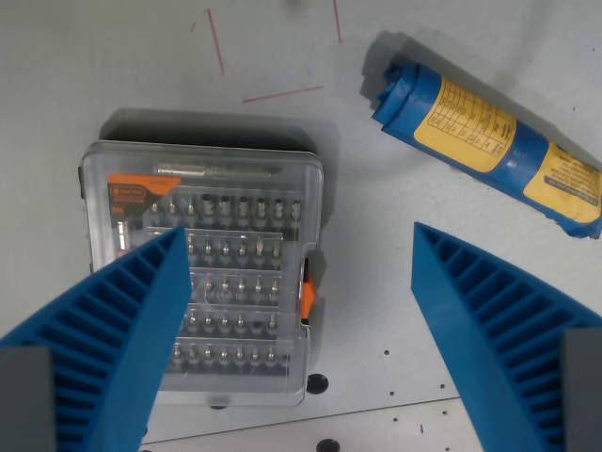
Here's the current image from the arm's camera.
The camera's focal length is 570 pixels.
Which is closer to the camera if you compare the table at (85, 66) and the spot at pixel (426, 393)? Tell me briefly.
It looks like the table at (85, 66) is nearer.

Are the camera and the spot at pixel (149, 51) separated by more than 0.6 m? True or false?
False.

depth of the spot at pixel (137, 48)
(Unit: meters) Tell me briefly.
The camera is 0.304 m from the spot at pixel (137, 48).

From this vantage point, how far off is the spot at pixel (38, 142) (meters)? Tell me briefly.
It's 0.325 m away.

Find the real distance, not the image one, between the table at (85, 66) and the spot at pixel (38, 142). (Unit: meters) Tell me briefly.
I get 0.054 m.

What distance separates the spot at pixel (149, 51) from the spot at pixel (137, 48) (meters)? Tell me briefly.
roughly 0.006 m

How far does the spot at pixel (236, 286) lie from the point of view of this shot (meters)? Tell me briefly.
0.348 m or so.

